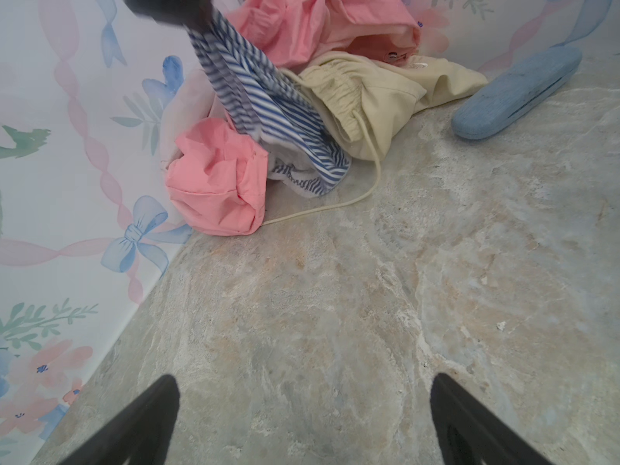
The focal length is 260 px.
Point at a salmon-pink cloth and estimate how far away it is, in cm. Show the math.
Location: (216, 179)
Edges: (167, 173), (265, 179)
Size in pixels = √((265 − 167)² + (179 − 173)²) = 98 px
Physical size ≈ 16.3 cm
Depth = focal length × physical size / size in pixels = 260 × 16.3 / 98 = 43.2 cm
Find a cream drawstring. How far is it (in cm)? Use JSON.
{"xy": [363, 126], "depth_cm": 36.6}
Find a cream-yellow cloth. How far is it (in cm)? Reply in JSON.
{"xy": [345, 83], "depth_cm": 36.1}
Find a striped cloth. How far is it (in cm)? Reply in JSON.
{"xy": [270, 112], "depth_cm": 31.6}
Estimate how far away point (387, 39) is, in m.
0.391
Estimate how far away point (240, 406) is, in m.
0.303
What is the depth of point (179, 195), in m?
0.421
